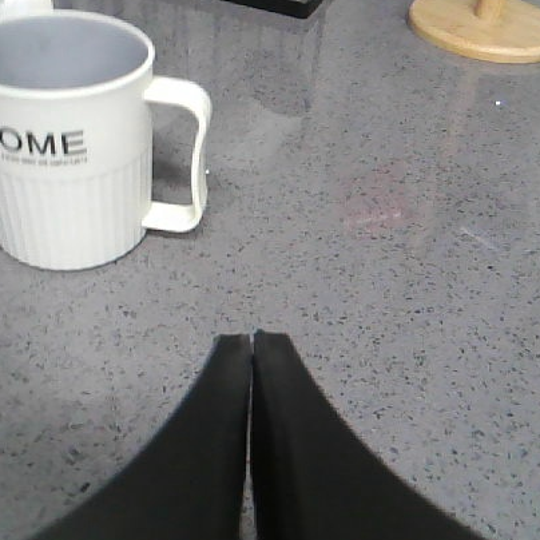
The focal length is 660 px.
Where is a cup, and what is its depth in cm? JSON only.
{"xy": [86, 135], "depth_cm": 26.8}
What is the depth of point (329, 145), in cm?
42.1
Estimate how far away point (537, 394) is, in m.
0.277
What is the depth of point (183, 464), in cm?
7.4
